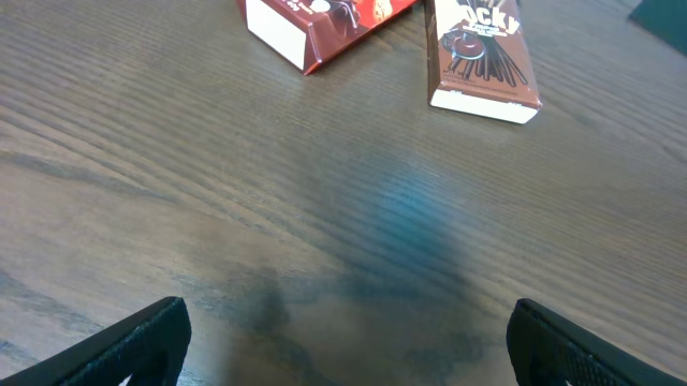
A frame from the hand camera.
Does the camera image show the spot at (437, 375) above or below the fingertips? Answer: below
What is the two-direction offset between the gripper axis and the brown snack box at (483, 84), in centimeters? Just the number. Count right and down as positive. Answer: (9.5, -3.5)
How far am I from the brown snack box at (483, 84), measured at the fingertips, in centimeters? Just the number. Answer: 20.4
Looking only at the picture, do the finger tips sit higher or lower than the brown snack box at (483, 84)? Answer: lower
